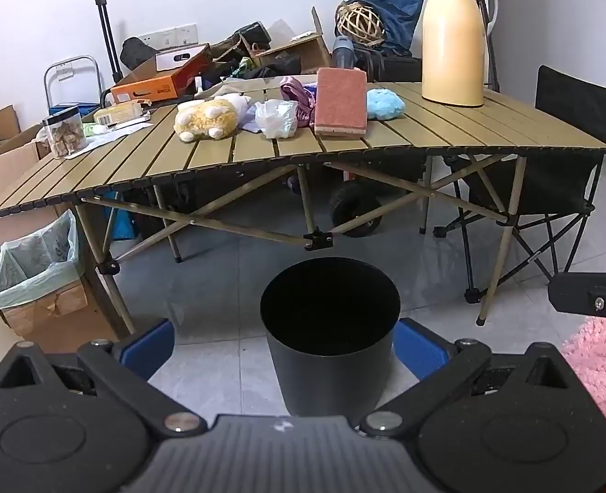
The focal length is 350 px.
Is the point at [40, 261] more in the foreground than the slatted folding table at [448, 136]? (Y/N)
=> N.
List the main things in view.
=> A slatted folding table with a plush toy, a pinkish-red block-like item, a clear jar, a tall pale yellow flask and assorted boxes on it, plus a black bin, a black folding chair and a lined cardboard box on the floor.
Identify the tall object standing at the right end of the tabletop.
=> A pale yellow-orange jug or flask
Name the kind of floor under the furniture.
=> Grey tiled floor
